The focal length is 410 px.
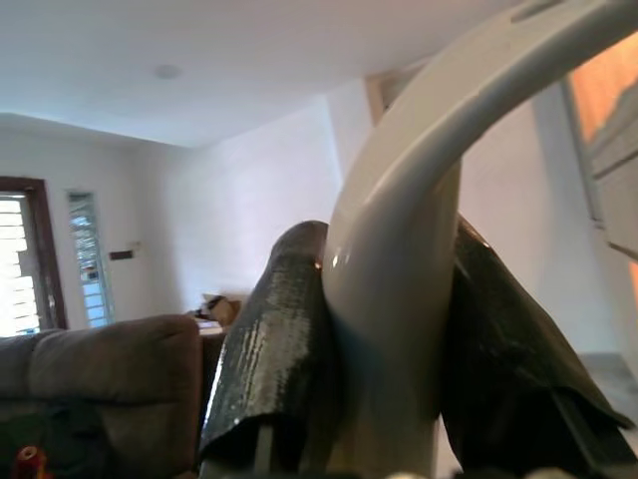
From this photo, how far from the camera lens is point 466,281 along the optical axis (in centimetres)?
6.5

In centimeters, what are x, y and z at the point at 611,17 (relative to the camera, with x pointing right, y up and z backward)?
(4.5, 3.3, -6.3)

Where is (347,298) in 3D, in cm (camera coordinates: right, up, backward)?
(0.4, -1.0, -6.2)

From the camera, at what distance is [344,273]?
6.1 centimetres

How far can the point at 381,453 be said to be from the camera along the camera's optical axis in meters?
0.071

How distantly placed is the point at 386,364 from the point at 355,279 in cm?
1.6

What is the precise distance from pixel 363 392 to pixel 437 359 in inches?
0.53

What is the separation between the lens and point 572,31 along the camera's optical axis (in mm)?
63

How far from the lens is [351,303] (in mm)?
62

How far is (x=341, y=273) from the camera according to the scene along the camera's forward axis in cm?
6.1

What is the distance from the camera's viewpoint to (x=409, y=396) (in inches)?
2.64

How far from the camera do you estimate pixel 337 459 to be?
72 mm

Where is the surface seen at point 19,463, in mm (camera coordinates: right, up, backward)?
(-593, -452, -796)

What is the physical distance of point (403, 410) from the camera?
68 mm
